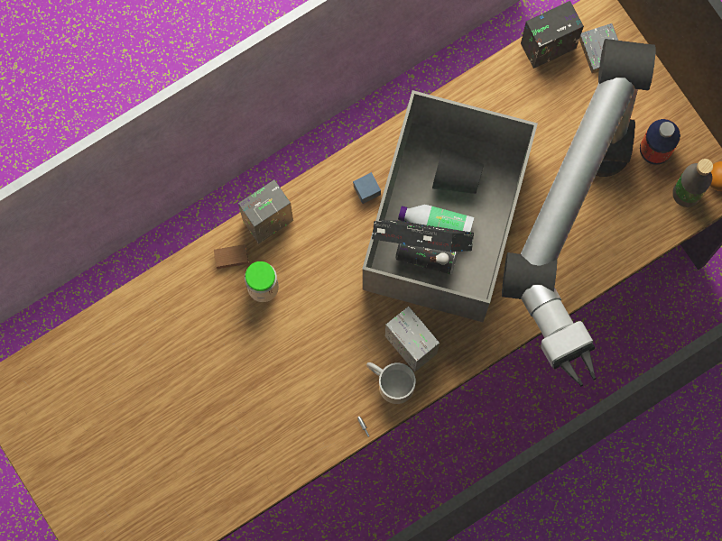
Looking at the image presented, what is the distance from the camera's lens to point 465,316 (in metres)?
4.102

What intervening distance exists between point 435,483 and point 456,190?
3.177 ft

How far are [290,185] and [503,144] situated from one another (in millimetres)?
456

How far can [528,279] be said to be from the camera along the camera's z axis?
387.1cm

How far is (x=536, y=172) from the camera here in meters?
4.170

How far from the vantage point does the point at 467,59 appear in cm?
500.8

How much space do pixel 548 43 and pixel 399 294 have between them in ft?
1.969

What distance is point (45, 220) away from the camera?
14.212 feet

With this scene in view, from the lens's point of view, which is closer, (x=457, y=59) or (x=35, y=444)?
(x=35, y=444)

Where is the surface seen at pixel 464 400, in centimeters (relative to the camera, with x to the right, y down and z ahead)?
(25.2, 31.8, 483.7)

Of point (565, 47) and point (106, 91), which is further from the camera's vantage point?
point (106, 91)

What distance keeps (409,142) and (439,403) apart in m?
0.890

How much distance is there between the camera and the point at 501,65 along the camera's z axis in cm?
421.6

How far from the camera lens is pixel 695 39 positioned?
12.912 feet

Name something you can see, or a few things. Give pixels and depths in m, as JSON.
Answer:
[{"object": "jar", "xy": [261, 281], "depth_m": 3.997}, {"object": "mug", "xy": [394, 381], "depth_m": 4.079}]

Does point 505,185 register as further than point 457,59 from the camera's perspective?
No

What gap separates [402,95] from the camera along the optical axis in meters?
4.990

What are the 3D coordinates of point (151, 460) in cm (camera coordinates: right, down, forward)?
(-42.9, 38.9, 405.2)
